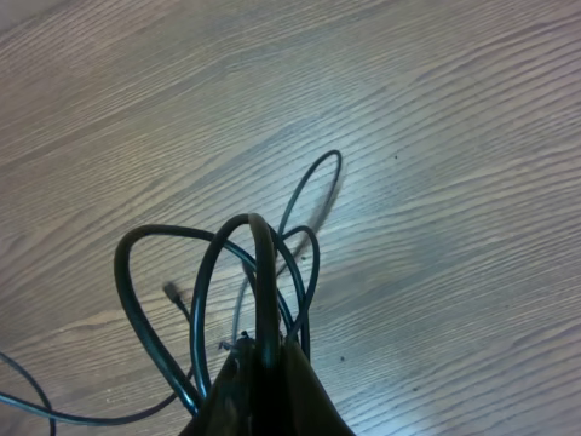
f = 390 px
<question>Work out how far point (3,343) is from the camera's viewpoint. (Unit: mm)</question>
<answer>447 millimeters</answer>
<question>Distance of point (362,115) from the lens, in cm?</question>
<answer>41.7 centimeters</answer>
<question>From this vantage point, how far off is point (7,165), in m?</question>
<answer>0.463 meters</answer>
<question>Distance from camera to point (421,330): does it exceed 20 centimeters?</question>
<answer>yes</answer>
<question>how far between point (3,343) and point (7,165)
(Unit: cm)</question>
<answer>21.3 centimeters</answer>
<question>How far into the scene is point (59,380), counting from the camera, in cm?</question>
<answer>43.6 centimeters</answer>
